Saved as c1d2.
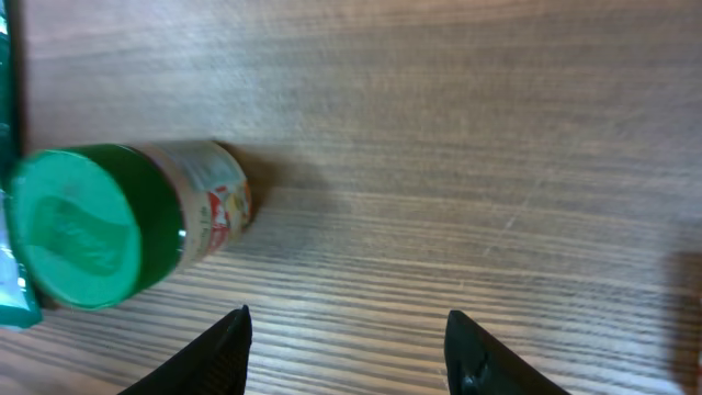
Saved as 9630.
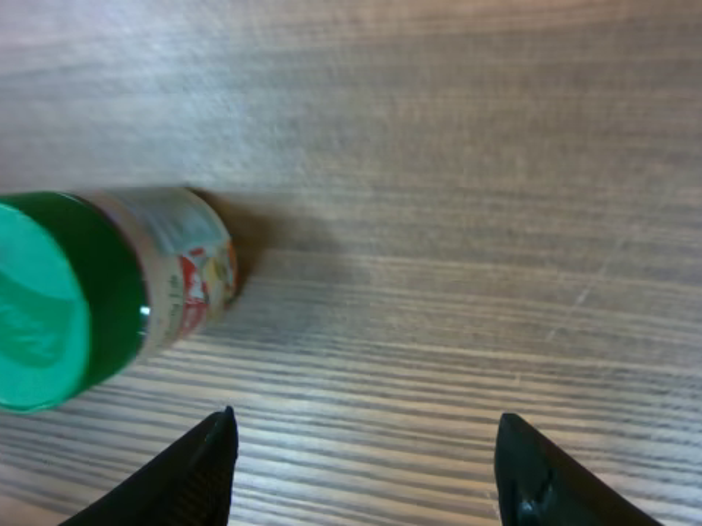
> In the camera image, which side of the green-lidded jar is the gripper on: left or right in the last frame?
right
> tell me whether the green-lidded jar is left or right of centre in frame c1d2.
left
